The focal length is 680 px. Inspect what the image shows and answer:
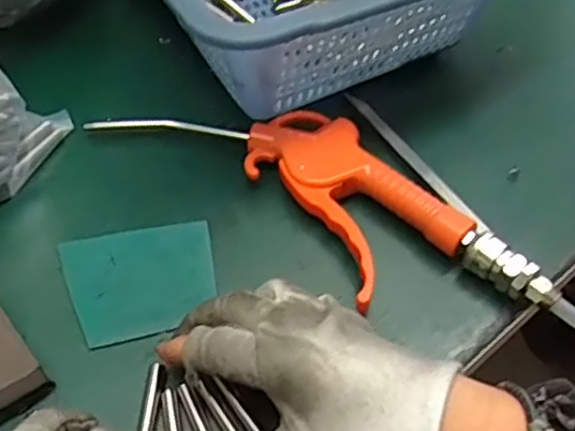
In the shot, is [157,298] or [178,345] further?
[157,298]

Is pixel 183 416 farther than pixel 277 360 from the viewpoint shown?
Yes

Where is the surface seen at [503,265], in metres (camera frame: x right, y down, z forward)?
(0.111, 0.026, 0.344)

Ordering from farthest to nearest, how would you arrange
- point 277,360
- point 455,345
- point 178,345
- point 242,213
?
point 242,213, point 455,345, point 178,345, point 277,360

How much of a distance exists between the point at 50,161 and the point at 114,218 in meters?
0.06

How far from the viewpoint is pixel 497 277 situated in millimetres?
346

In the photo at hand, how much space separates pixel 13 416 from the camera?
0.31 meters

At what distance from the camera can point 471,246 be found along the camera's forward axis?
0.35 metres

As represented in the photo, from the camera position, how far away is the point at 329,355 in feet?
0.86

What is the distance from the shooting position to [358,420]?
0.822 feet

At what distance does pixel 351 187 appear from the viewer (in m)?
0.38

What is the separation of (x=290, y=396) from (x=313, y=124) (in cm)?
19.7

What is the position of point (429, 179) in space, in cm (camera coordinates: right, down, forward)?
(8.4, -2.1, 39.7)

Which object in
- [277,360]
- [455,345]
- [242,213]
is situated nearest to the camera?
[277,360]

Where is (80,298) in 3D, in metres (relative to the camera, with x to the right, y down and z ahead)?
(-0.107, 0.043, 0.351)

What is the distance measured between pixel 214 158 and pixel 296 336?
17.0 centimetres

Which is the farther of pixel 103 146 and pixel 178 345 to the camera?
pixel 103 146

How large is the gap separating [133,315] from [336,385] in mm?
134

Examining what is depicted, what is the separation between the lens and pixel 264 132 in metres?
0.41

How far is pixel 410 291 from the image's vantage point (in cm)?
35.6

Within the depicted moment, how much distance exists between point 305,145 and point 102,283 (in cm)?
13.8

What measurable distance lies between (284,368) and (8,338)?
0.447 feet

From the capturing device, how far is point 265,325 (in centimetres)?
28.4
